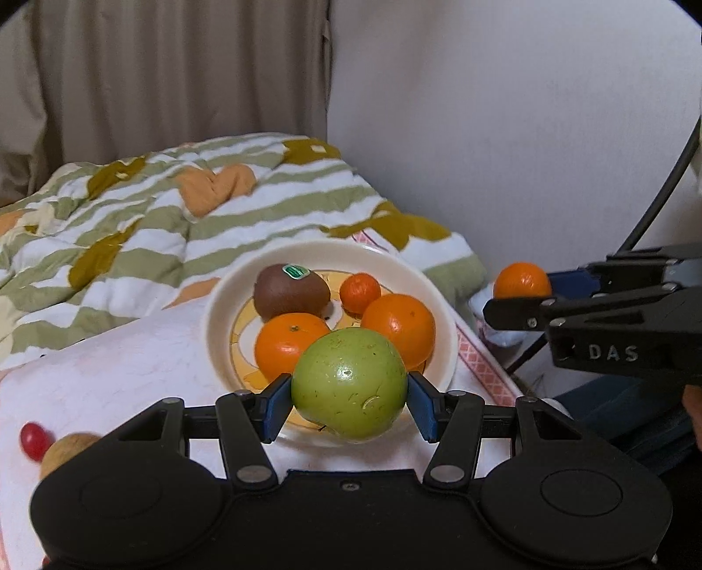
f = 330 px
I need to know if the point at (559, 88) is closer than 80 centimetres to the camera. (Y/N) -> Y.
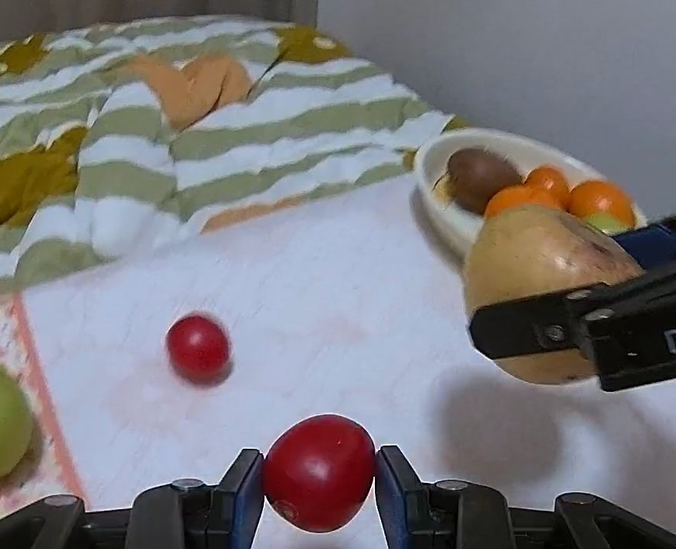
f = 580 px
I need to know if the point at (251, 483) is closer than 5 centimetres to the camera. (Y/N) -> N.
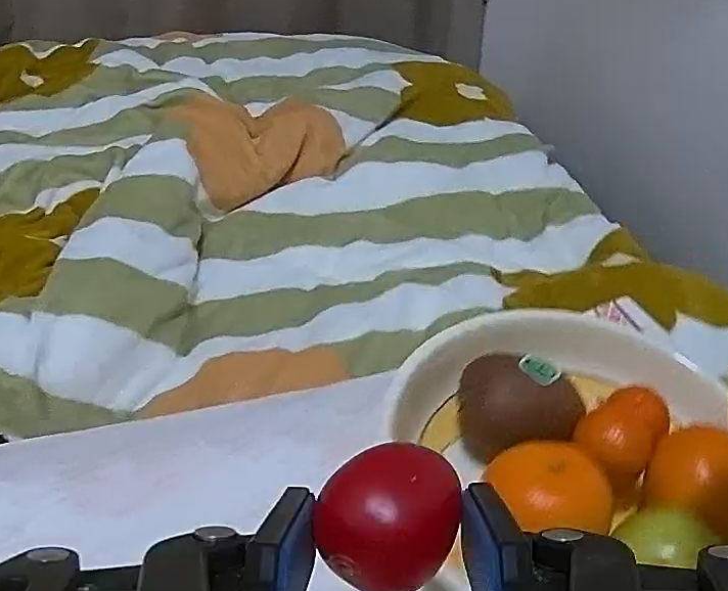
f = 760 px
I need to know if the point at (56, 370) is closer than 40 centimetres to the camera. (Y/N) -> N.
